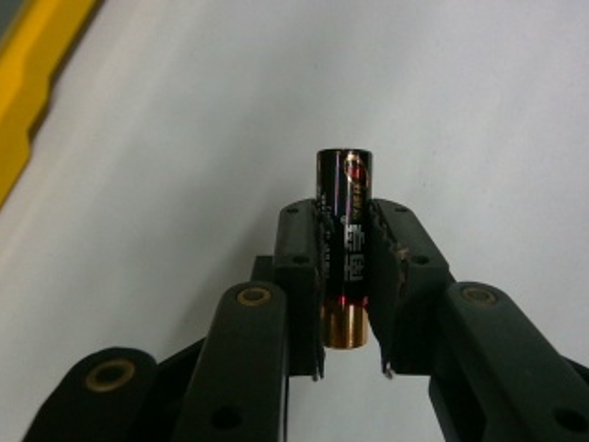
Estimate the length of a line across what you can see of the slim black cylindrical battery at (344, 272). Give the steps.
True size ≈ 4.5 cm
Edges: (344, 150), (344, 347)
Size in the image = 347 − 150 = 197 px
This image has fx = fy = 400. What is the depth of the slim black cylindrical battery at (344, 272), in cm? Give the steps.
Depth = focal length × true size / size in the image = 400 × 4.5 / 197 = 9.1 cm
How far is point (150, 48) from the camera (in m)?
0.18
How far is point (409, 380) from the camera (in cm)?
15.2
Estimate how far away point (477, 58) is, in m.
0.16
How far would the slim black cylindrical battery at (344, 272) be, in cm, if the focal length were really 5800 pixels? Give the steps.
Depth = focal length × true size / size in the image = 5800 × 4.5 / 197 = 132.5 cm
